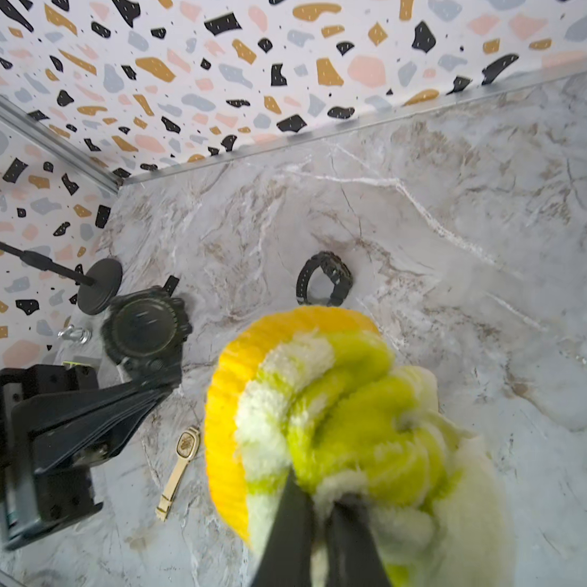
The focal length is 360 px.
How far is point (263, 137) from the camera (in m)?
0.72
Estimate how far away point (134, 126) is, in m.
0.74
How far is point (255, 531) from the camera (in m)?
0.09
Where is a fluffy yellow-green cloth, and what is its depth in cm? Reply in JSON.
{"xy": [336, 415], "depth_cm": 8.5}
